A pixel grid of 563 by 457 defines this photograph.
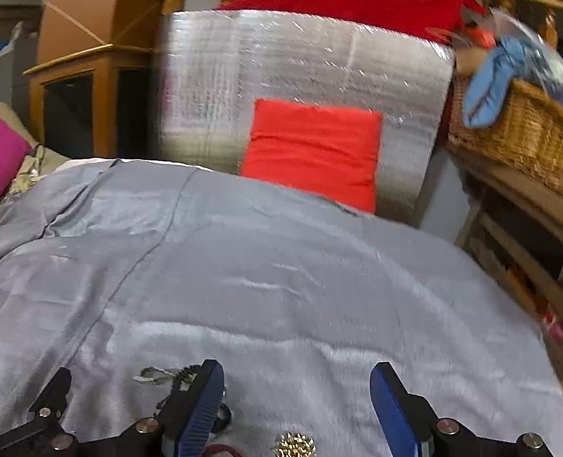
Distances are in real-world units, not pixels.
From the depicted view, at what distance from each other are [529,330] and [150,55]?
137.3 cm

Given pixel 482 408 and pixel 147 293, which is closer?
pixel 482 408

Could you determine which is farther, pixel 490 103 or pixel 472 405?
pixel 490 103

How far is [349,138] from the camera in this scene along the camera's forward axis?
89.7 centimetres

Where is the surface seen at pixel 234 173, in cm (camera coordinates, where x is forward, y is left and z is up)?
(111.5, 17.3, 20.5)

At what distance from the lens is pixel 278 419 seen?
0.843 feet

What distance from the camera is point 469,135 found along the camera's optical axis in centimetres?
65.7

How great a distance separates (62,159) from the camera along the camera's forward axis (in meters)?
0.792

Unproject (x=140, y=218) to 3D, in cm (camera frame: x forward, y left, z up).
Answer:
(61.4, 30.3, 3.1)

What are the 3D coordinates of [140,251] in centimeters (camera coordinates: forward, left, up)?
(51.9, 25.8, -3.4)

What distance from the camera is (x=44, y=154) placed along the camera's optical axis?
0.733 metres

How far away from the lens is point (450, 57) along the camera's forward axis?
2.523 ft

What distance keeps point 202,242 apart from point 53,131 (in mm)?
865

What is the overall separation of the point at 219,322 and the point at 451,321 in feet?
1.162

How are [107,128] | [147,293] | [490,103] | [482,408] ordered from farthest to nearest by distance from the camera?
1. [107,128]
2. [490,103]
3. [147,293]
4. [482,408]

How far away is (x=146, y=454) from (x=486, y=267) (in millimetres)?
1170

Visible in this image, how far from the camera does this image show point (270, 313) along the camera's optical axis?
398 mm

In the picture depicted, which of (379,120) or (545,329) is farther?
(379,120)

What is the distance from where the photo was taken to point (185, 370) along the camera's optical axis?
280 mm

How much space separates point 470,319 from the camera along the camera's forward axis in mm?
428

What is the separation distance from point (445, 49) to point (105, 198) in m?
1.057

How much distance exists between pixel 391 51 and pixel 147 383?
1.052 m

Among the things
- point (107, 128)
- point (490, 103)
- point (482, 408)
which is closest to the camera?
point (482, 408)
